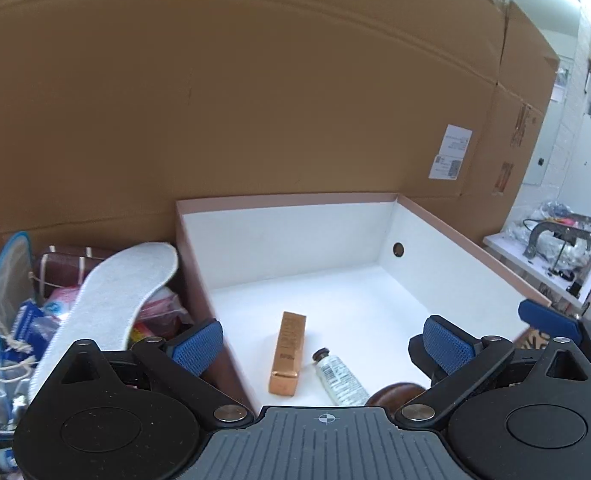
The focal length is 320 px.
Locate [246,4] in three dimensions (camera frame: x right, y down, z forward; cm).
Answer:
(-4.9, -21.0, 22.7)

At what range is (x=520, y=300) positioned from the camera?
279 millimetres

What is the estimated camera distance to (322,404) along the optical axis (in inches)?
10.39

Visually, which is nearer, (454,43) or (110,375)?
(110,375)

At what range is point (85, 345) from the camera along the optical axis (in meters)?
0.086

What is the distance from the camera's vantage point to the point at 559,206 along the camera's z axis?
858 millimetres

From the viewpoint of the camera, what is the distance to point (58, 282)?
0.228 metres

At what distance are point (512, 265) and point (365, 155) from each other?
1.746ft

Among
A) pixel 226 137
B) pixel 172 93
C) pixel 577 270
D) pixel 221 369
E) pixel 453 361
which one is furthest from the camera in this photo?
pixel 577 270

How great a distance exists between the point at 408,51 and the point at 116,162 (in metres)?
0.343

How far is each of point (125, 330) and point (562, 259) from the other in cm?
84.2

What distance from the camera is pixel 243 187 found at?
13.07 inches

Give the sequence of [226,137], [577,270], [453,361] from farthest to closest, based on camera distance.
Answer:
[577,270]
[226,137]
[453,361]

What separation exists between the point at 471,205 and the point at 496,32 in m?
0.345

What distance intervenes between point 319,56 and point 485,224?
57.7 centimetres

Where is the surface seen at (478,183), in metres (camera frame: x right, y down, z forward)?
(0.353, -0.113, 0.541)

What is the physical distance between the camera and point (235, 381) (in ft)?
0.514

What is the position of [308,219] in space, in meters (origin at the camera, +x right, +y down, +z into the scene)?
(0.015, -0.025, 0.386)

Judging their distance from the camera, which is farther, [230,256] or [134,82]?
[230,256]

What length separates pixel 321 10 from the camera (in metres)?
0.256

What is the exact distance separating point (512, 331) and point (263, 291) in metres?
0.302

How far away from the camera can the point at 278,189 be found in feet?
1.152

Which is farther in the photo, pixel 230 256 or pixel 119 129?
pixel 230 256
